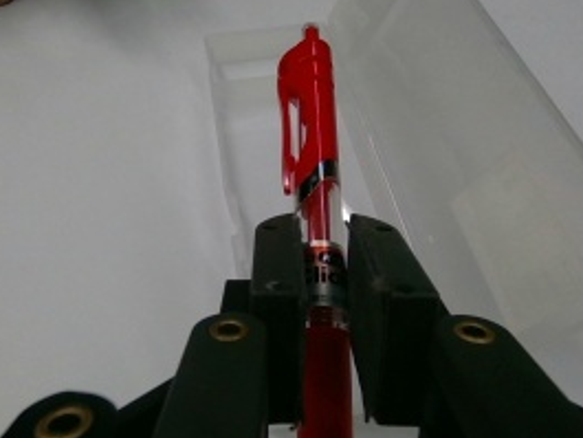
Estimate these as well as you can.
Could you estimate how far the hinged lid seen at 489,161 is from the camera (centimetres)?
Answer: 17.3 centimetres
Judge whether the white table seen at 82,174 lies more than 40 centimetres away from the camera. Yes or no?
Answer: no
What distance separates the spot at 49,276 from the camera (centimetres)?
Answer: 20.5 centimetres
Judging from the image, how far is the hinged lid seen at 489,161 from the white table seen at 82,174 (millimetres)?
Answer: 187 millimetres
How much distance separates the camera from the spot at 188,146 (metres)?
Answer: 0.249 metres
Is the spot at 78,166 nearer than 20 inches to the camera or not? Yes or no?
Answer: yes
